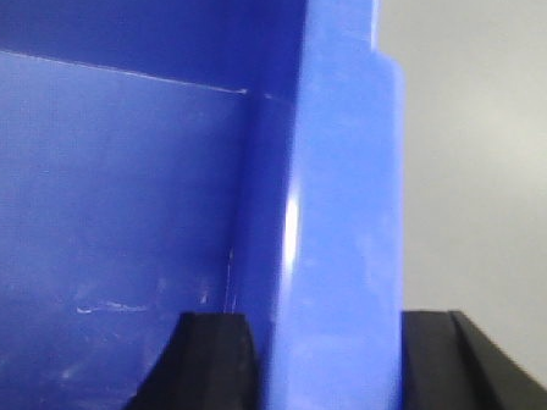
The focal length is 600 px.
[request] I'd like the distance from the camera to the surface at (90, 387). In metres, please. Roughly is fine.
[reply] 0.27 metres.
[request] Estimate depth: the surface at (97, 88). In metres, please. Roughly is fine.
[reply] 0.30 metres.
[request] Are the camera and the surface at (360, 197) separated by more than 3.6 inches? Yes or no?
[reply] Yes.
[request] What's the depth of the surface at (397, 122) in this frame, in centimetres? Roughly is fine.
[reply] 12 centimetres.
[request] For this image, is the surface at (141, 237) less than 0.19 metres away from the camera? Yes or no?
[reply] No.
